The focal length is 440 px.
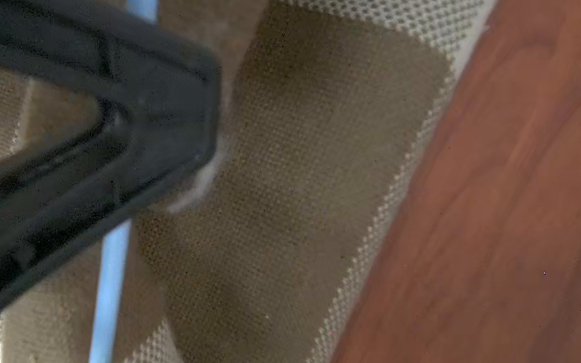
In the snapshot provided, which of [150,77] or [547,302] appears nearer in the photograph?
[150,77]

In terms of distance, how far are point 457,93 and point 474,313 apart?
2.60 inches

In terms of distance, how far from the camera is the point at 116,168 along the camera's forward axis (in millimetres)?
63

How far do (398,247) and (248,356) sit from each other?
0.060 metres

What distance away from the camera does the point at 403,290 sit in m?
0.160

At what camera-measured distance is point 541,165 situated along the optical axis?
0.168m

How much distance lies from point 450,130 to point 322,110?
1.67 inches

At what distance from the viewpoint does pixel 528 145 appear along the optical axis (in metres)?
0.169

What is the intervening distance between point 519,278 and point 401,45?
3.05 inches

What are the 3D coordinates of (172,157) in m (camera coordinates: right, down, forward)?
(-0.020, -0.004, 0.075)

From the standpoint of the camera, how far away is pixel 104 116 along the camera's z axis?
65 millimetres

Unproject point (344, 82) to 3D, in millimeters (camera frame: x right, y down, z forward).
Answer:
(14, -28, 154)

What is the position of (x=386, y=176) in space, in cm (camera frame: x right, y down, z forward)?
(2.8, 0.0, 15.5)

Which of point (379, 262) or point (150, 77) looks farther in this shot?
point (379, 262)

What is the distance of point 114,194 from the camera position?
6.5 centimetres

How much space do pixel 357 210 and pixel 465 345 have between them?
2.13 inches

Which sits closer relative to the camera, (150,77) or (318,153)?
(150,77)

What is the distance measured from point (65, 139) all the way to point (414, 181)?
0.413 ft

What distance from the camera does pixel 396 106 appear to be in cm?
15.6

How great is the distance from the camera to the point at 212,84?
8.0cm

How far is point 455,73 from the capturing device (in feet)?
0.533
